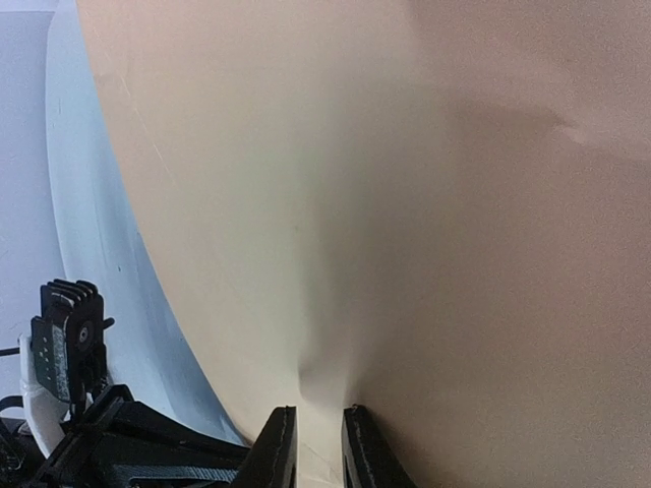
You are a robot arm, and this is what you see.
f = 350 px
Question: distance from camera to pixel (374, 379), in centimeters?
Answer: 9.0 centimeters

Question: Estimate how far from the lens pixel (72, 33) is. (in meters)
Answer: 0.264 meters

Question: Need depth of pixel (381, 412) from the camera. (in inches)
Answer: 3.5 inches

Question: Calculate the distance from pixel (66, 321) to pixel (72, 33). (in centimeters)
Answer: 33.6 centimeters

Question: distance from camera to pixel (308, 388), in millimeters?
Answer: 112 millimeters

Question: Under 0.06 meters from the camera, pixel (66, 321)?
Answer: no

